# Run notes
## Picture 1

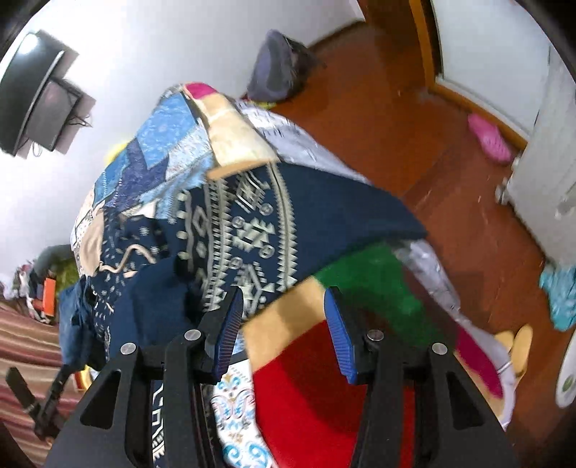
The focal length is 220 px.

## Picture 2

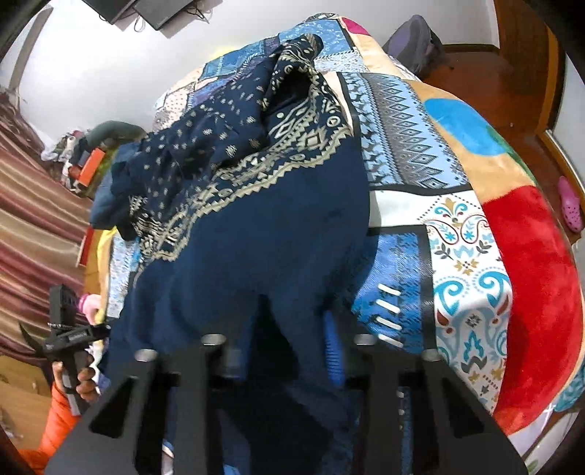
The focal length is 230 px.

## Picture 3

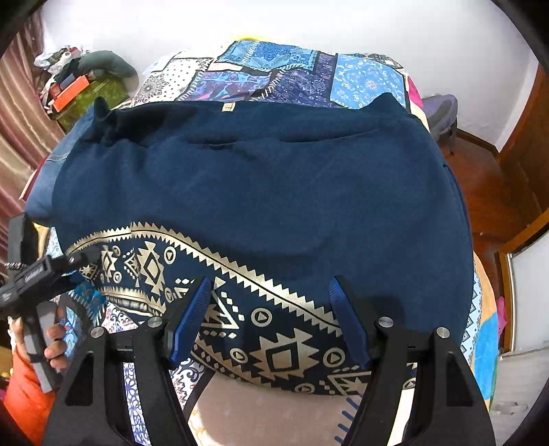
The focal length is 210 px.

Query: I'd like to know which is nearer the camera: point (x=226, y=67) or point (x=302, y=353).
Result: point (x=302, y=353)
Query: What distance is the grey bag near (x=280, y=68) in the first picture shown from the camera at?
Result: 970 millimetres
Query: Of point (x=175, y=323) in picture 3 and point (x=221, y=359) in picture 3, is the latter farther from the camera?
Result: yes
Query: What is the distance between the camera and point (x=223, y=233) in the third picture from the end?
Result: 203 millimetres
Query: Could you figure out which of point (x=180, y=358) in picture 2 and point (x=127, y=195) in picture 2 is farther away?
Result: point (x=127, y=195) in picture 2
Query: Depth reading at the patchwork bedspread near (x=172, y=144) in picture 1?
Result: 511 millimetres
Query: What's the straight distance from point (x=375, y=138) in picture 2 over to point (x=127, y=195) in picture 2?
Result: 455 millimetres
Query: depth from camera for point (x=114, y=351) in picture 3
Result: 56 millimetres
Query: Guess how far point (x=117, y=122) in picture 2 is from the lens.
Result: 1165 millimetres
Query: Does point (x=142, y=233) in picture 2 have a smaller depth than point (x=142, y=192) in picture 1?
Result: yes
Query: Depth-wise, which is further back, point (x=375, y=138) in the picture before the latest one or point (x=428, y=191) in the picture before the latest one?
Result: point (x=375, y=138) in the picture before the latest one
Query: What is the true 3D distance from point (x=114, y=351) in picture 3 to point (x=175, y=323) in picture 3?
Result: 30 millimetres
